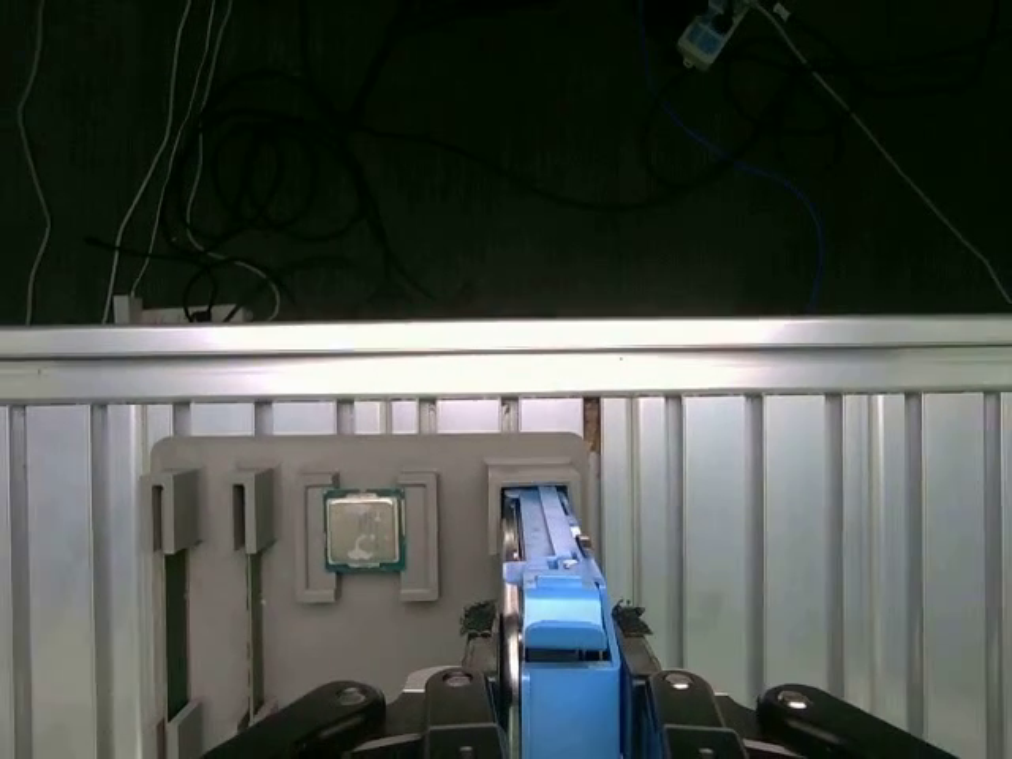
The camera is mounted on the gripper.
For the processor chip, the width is 1.4 in.
